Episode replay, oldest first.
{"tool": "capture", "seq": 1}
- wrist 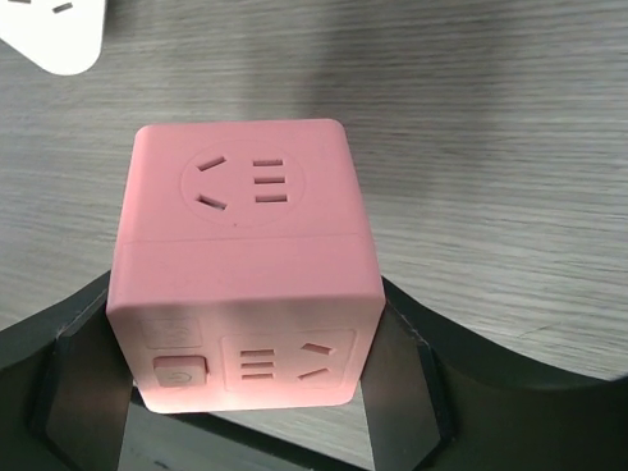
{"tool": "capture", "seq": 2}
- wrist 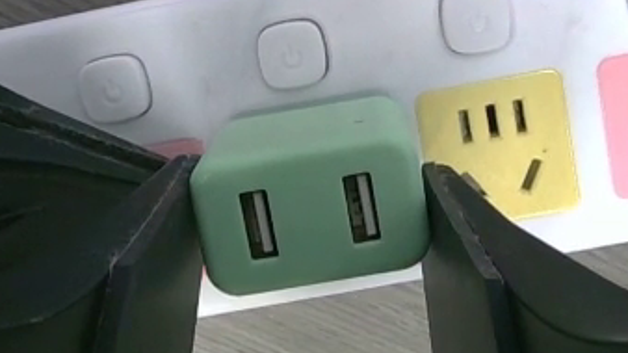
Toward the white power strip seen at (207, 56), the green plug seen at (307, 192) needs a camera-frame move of 0.9 inches to the left, 1.0 inches up and 1.7 inches forward.
